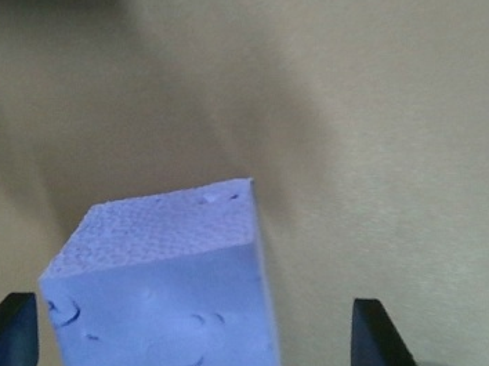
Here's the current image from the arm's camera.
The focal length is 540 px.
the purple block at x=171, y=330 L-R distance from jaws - Left 0.005 metres.
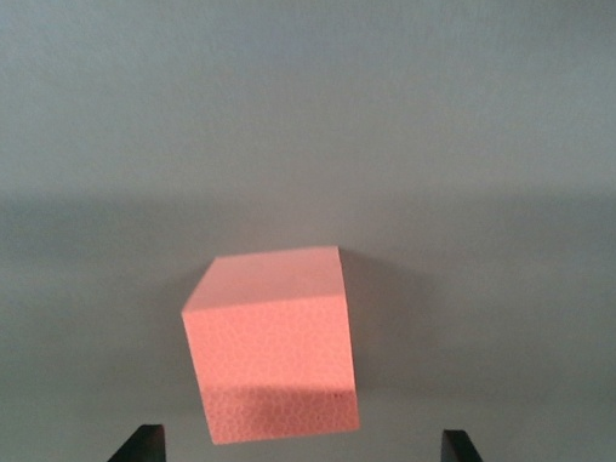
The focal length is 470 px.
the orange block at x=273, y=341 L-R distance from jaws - Left 0.012 metres.
